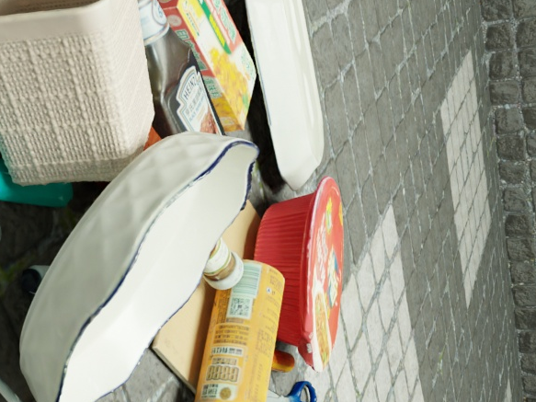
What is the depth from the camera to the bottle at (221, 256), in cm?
64.4
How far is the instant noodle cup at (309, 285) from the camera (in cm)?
84.4
